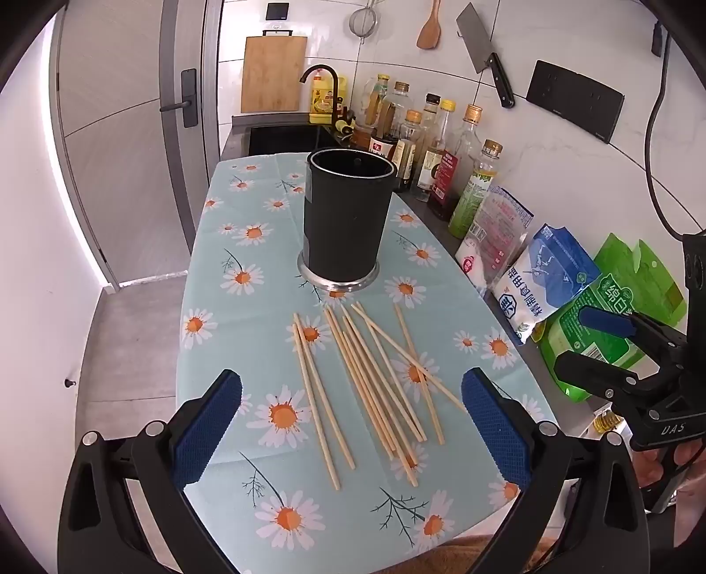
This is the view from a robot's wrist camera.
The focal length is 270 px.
Input: the depth at the spot at pixel (486, 164) in millimetres?
Output: About 402 mm.
Input: depth from camera for the daisy-print desk at pixel (265, 247)
[millimetres]
Output: About 409 mm.
Input: In this picture, how far from the camera is the spot at pixel (296, 424) in millimetres?
Output: About 243 mm.
Input: Please compute the straight-line distance between the seemingly empty black holder at pixel (347, 217) and the daisy-print desk at pixel (265, 247). [millimetres]
Output: About 176 mm.
Input: Is the gap between the camera and the seemingly empty black holder at pixel (347, 217) smaller than 440 mm?
Output: Yes.
Input: distance camera the spot at pixel (325, 209)
[millimetres]
Output: About 293 mm.
